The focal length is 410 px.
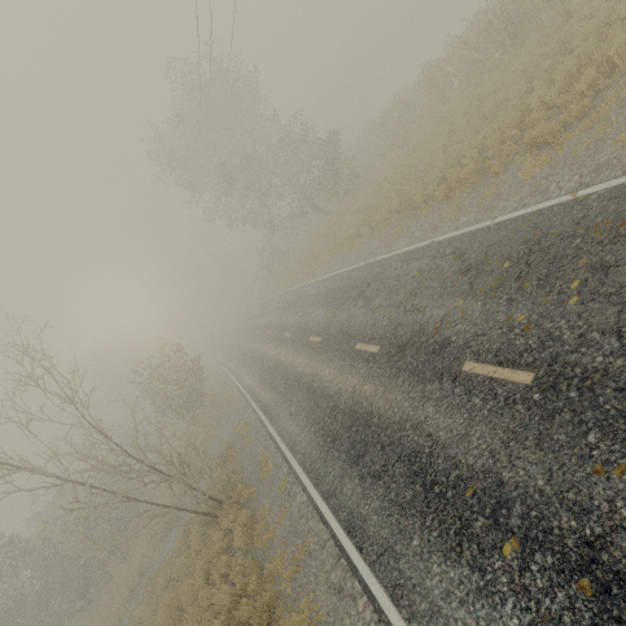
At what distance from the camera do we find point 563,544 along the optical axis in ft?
13.6

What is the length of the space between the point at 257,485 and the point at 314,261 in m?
17.7

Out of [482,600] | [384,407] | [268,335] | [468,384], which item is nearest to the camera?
[482,600]

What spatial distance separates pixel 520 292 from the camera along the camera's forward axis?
22.7 ft

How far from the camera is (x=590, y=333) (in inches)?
207

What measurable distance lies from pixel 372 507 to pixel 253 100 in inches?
1074

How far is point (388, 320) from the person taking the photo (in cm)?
1095

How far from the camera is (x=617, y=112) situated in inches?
312

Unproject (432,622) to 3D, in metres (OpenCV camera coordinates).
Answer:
(1.42, 3.69, 5.00)

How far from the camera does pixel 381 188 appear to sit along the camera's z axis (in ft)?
68.8

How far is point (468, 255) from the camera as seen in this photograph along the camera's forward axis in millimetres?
9309

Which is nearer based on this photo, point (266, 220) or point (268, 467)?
point (268, 467)

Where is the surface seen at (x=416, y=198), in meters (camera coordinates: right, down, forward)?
(3.68, -4.06, 14.70)

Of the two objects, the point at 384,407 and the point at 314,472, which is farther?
the point at 314,472

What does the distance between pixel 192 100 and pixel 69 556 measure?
29804 mm

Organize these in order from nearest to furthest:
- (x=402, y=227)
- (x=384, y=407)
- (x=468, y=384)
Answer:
(x=468, y=384), (x=384, y=407), (x=402, y=227)

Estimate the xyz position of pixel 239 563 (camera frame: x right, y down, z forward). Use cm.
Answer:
(-193, 651, 1090)

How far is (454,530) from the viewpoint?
5.40 m

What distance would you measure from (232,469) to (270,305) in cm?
1804

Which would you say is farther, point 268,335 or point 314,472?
point 268,335
